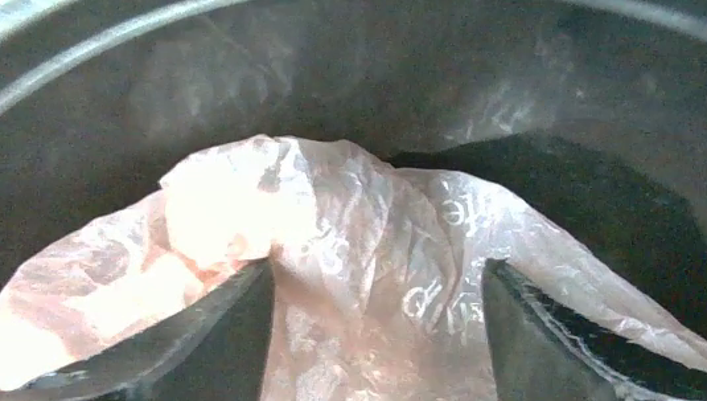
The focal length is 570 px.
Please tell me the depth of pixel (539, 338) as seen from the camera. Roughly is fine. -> 9 cm.
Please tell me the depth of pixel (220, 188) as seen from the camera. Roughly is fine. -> 14 cm.
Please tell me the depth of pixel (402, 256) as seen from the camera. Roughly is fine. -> 15 cm.
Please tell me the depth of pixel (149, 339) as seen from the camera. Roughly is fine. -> 9 cm.
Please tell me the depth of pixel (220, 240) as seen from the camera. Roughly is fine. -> 15 cm.
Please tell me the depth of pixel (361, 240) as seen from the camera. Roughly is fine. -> 14 cm.
